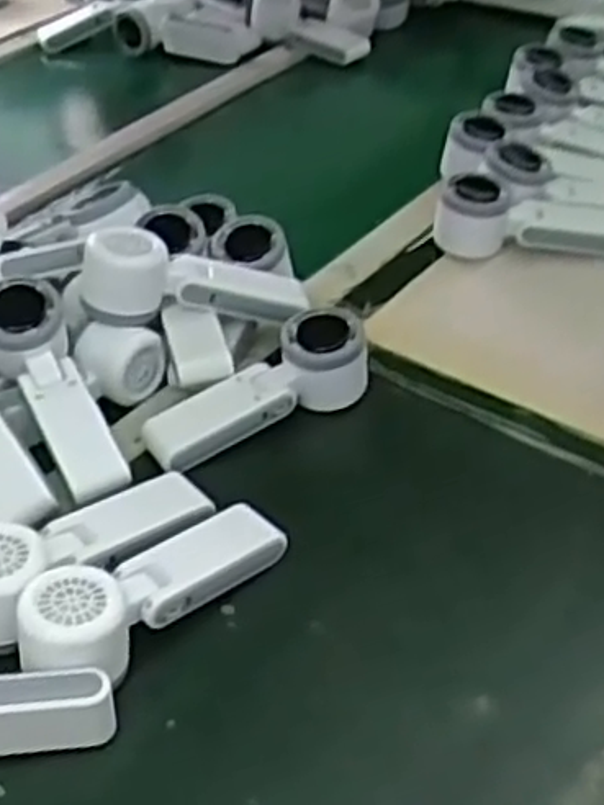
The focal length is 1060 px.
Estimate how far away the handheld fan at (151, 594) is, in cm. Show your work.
Edge pixels: (17, 648), (285, 552)
Actual size ≈ 16.2 cm
Size in pixels = √((285 - 17)² + (648 - 552)²) = 285 px
Depth = focal length · actual size / size in pixels = 1060 · 16.2 / 285 = 60.3 cm
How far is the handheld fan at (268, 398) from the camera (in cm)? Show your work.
Edge pixels: (141, 432), (366, 344)
Actual size ≈ 16.5 cm
Size in pixels = √((366 - 141)² + (432 - 344)²) = 242 px
Depth = focal length · actual size / size in pixels = 1060 · 16.5 / 242 = 72.3 cm
